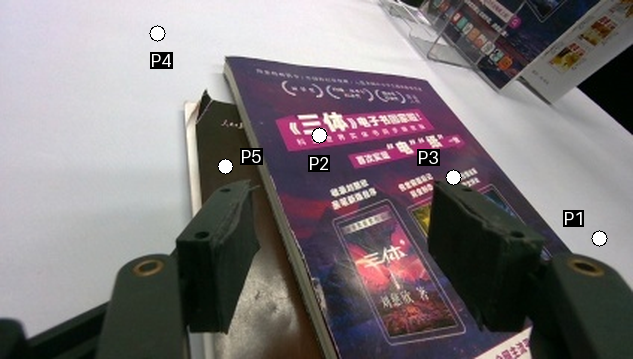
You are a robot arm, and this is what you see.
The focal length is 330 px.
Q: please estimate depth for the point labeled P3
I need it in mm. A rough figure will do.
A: The camera depth at the point labeled P3 is 216 mm.
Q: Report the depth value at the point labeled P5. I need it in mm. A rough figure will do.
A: The distance between the lens and the point labeled P5 is 157 mm.
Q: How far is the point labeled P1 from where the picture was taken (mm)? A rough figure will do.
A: Seen from the camera, the point labeled P1 lies at a depth of 257 mm.
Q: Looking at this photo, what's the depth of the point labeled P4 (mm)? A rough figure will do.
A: From where the picture was taken, the point labeled P4 is about 211 mm away.
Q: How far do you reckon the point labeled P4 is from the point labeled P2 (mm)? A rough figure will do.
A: A string stretched from the point labeled P4 to the point labeled P2 would measure 128 mm.
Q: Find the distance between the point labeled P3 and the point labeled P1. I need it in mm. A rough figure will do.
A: In the real scene, the point labeled P3 and the point labeled P1 are separated by 149 mm, point to point.
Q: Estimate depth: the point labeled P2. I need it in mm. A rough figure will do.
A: The camera depth at the point labeled P2 is 190 mm.
